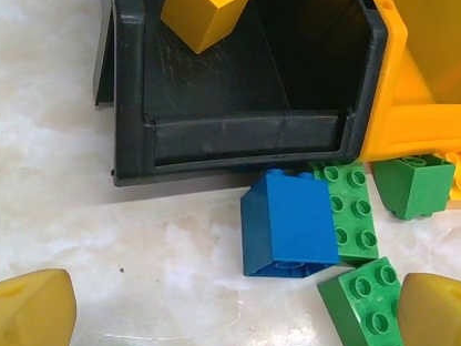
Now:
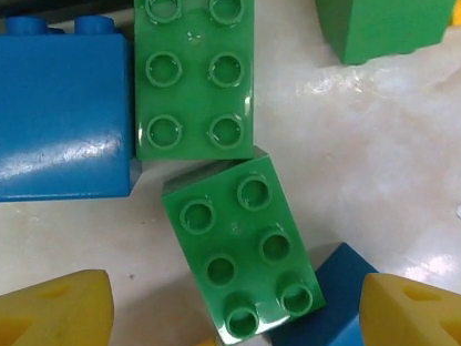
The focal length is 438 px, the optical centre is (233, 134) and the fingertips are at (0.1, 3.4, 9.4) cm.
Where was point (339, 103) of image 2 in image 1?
[400, 243]
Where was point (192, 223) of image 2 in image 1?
[361, 291]
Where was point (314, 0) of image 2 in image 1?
[377, 189]
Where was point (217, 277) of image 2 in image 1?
[380, 327]
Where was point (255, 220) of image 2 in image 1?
[390, 292]
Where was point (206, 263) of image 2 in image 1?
[373, 315]
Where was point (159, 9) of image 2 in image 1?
[330, 175]
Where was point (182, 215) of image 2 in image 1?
[356, 285]
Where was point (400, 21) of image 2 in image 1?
[430, 194]
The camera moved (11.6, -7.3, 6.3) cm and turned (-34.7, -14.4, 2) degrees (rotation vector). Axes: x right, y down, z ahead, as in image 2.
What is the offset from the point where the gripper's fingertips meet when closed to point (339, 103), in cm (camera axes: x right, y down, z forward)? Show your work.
In image 1: (400, 243)
Lens distortion: small
Corrected for the turn = (400, 243) rotated by (34.7, 14.4, -2) degrees = (556, -47)
Disparity in x = 556 - 339 = 217 px
Pixels from centre = 556 - 233 = 323 px
Depth = (focal length * move right - pixels from centre * move ahead) / disparity = (438 * 11.6 - 323 * 6.3) / 217 = (5080.8 - 2034.9) / 217 = 3045.9 / 217 = 14.0 cm
Right of the camera = (x - centre x) * depth / focal length = (339 - 233) * 14.0 / 438 = 3.4 cm
Down from the camera = (y - centre y) * depth / focal length = (103 - 134) * 14.0 / 438 = -1.0 cm
From the fingertips = (right, down, depth) - fingertips = (3.4, -1.0, 14.0) - (0.1, 3.4, 9.4) = (3.3, -4.4, 4.6) cm
Would the fingertips close on that exact spot? no
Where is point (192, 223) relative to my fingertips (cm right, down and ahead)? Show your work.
In image 1: (361, 291)
Lens distortion: small
Corrected for the turn = (361, 291) rotated by (34.7, 14.4, -2) degrees = (492, 10)
Disparity in x = 492 - 192 = 300 px
Pixels from centre = 492 - 233 = 259 px
Depth = (focal length * move right - pixels from centre * move ahead) / disparity = (438 * 11.6 - 259 * 6.3) / 300 = (5080.8 - 1631.7) / 300 = 3449.1 / 300 = 11.5 cm
Right of the camera = (x - centre x) * depth / focal length = (192 - 233) * 11.5 / 438 = -1.1 cm
Down from the camera = (y - centre y) * depth / focal length = (223 - 134) * 11.5 / 438 = 2.3 cm
From the fingertips = (right, down, depth) - fingertips = (-1.1, 2.3, 11.5) - (0.1, 3.4, 9.4) = (-1.2, -1.1, 2.1) cm
Would the fingertips close on that exact spot? no
